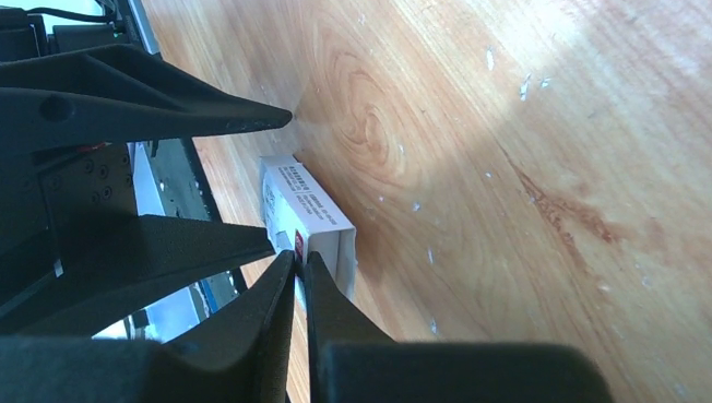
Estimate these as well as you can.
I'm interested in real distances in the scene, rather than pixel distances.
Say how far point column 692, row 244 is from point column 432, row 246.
It comes to 62 mm.
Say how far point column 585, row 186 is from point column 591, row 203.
It comes to 3 mm.
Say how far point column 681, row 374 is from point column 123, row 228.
It comes to 193 mm.
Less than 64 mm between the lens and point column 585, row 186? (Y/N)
N
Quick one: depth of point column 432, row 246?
131 mm or so.
